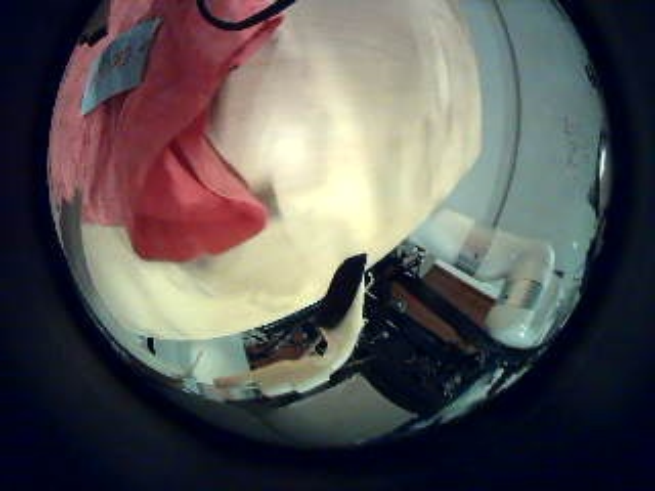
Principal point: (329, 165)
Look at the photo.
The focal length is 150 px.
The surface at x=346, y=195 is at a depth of 0.132 m.
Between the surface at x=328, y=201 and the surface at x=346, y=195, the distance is 0.018 m.
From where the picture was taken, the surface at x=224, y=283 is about 0.092 m away.
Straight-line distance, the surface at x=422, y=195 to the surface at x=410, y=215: 0.036 m.
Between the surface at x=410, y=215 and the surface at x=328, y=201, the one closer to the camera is the surface at x=328, y=201.
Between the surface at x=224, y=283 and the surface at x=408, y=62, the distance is 0.275 m.
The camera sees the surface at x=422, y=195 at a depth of 0.204 m.
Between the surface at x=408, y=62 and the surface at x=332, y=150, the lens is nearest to the surface at x=332, y=150.
